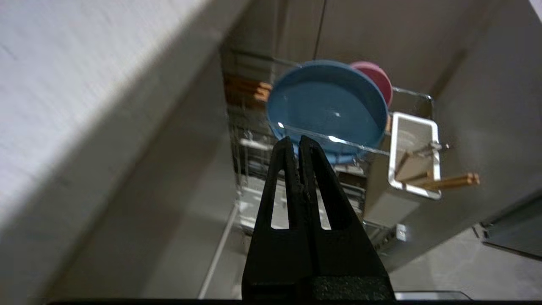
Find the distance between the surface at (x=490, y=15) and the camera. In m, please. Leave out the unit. 0.470
